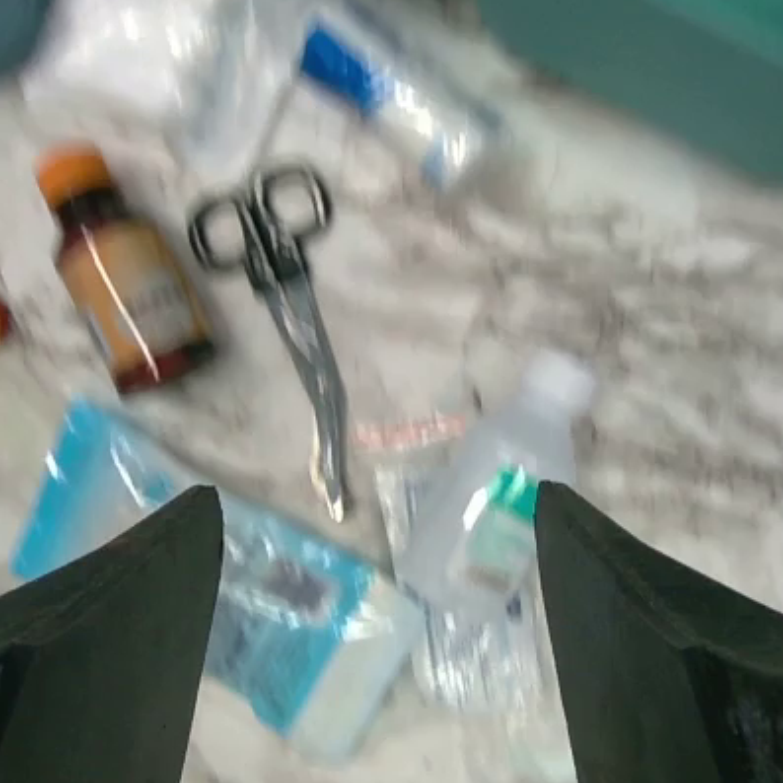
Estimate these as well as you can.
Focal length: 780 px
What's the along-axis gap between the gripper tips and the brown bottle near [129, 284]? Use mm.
142 mm
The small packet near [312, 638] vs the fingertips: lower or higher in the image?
Lower
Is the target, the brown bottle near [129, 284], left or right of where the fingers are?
Left
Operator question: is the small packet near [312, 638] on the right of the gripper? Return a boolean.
False
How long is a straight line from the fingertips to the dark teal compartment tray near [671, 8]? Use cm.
13.1 cm
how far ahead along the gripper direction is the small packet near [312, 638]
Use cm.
4.9 cm
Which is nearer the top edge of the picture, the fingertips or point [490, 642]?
The fingertips
